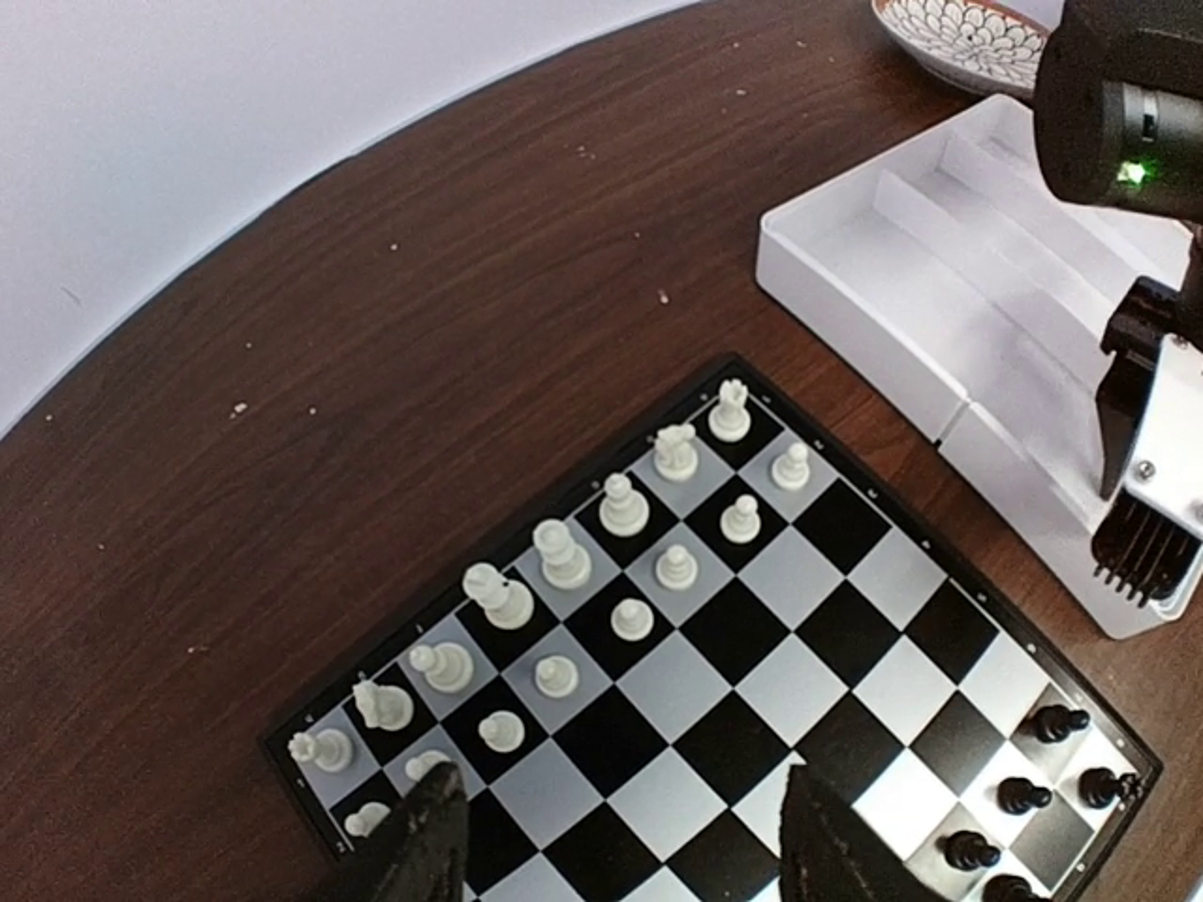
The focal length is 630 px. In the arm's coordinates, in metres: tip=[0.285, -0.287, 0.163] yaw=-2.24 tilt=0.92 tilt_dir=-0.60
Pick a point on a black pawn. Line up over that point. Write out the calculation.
Black pawn: pixel (967, 850)
Where the gripper would land: (654, 791)
Gap right in the picture ≈ 0.116 m
Gap up in the picture ≈ -0.033 m
Picture right, in the arm's axes = (cos(yaw), sin(yaw)) = (cos(-2.24), sin(-2.24)) = (-0.620, -0.784)
Picture up, in the arm's axes = (-sin(yaw), cos(yaw)) = (0.784, -0.620)
Move = gap right * picture right + gap up * picture up = 0.116 * (-0.620, -0.784) + (-0.033) * (0.784, -0.620) = (-0.098, -0.070) m
Goal = tip + move = (0.285, -0.287) + (-0.098, -0.070) = (0.187, -0.357) m
Length of the move = sqrt((-0.098)^2 + (-0.070)^2) = 0.120 m
Lined up already (within 0.02 m)? 0.120 >= 0.02, so no
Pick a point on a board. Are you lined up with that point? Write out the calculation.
Board: pixel (837, 643)
Where the gripper would land: (654, 791)
Gap right in the picture ≈ 0.071 m
Gap up in the picture ≈ 0.052 m
Picture right, in the arm's axes = (cos(yaw), sin(yaw)) = (cos(-2.24), sin(-2.24)) = (-0.620, -0.784)
Picture up, in the arm's axes = (-sin(yaw), cos(yaw)) = (0.784, -0.620)
Move = gap right * picture right + gap up * picture up = 0.071 * (-0.620, -0.784) + 0.052 * (0.784, -0.620) = (-0.003, -0.088) m
Goal = tip + move = (0.285, -0.287) + (-0.003, -0.088) = (0.282, -0.375) m
Length of the move = sqrt((-0.003)^2 + (-0.088)^2) = 0.088 m
Lined up (within 0.02 m)? 0.088 >= 0.02, so no
